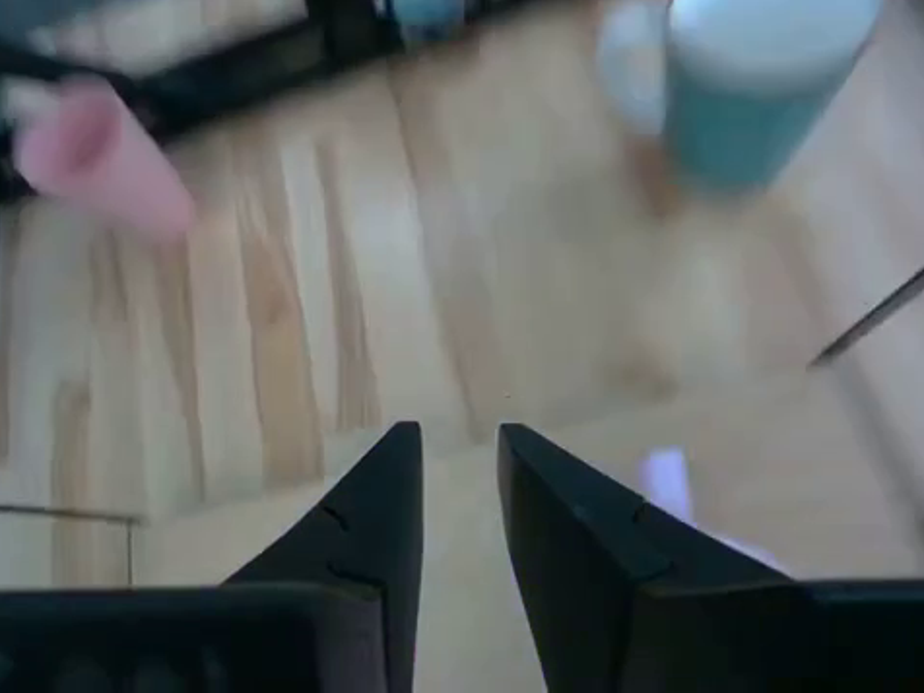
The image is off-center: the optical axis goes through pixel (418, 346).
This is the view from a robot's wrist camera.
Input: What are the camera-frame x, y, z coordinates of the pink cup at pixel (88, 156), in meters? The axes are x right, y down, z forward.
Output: (-0.229, -0.131, 0.441)
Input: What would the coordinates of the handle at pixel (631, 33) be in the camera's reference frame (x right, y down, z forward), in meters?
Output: (0.158, -0.224, 0.455)
